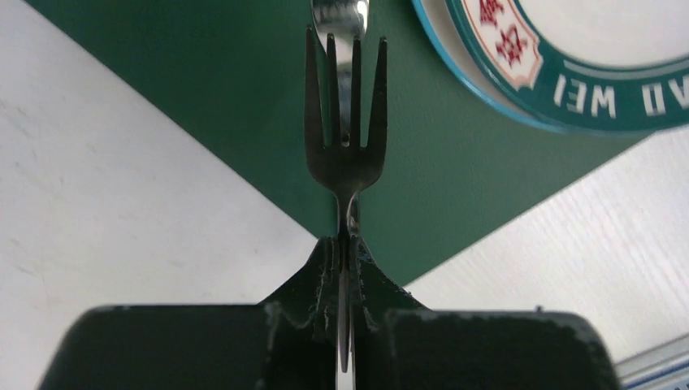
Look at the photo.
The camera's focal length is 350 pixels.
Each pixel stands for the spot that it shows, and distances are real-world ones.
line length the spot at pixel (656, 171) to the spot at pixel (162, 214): 301 millimeters.
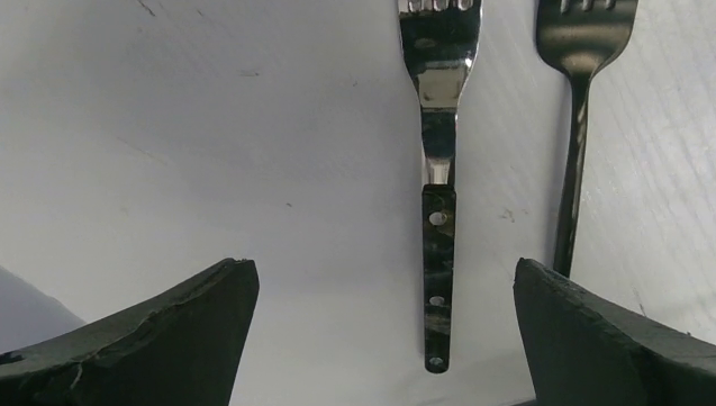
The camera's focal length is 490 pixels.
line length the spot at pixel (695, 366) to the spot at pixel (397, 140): 119 millimeters.
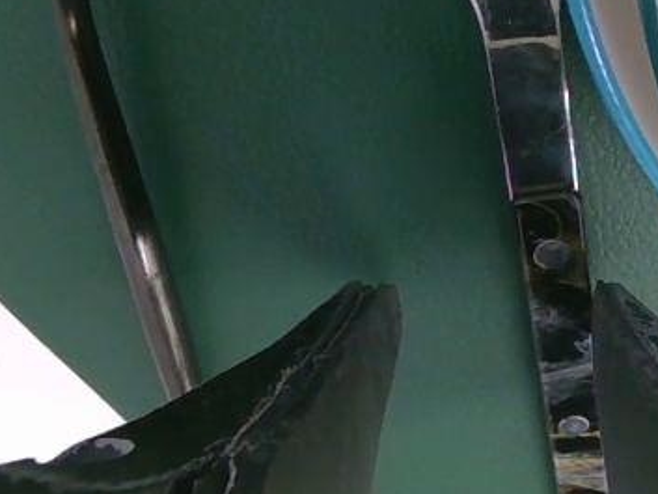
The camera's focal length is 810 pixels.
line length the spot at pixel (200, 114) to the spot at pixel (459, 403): 85 millimeters.
